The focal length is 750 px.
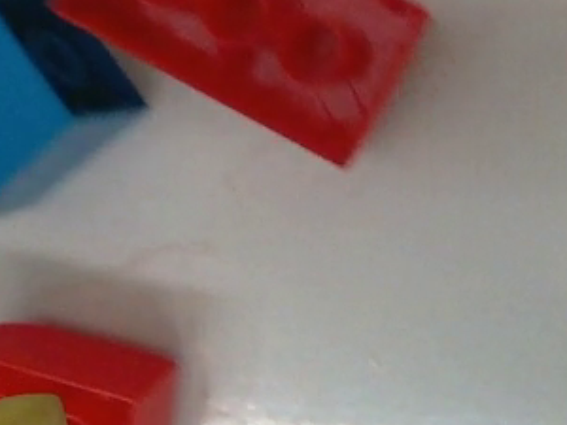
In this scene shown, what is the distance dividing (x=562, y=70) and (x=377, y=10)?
41 millimetres

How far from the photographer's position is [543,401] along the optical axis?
0.15 meters

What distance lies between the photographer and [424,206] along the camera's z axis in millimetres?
152

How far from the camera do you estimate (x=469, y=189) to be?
148 millimetres

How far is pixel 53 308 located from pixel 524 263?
10.8cm

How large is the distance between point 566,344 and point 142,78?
0.10m

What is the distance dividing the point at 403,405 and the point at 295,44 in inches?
3.22

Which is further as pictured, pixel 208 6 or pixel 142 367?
pixel 142 367

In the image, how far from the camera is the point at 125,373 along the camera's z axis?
0.532 ft

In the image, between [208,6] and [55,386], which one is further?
[55,386]

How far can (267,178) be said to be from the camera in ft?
0.52

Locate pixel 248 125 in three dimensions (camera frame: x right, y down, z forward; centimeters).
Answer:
(-0.7, -1.9, 15.8)

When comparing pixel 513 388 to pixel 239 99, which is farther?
pixel 513 388

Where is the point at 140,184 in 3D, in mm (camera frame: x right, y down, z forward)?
(-31, -6, 167)

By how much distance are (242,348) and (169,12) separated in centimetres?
7.6

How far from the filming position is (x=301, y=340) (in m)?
0.17

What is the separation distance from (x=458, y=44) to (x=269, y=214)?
2.10 inches

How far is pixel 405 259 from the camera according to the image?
15.5 cm

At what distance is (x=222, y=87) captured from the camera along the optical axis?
13.5cm

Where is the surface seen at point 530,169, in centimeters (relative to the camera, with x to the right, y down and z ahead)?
(4.9, -0.9, 14.4)

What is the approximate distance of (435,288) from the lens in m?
0.15
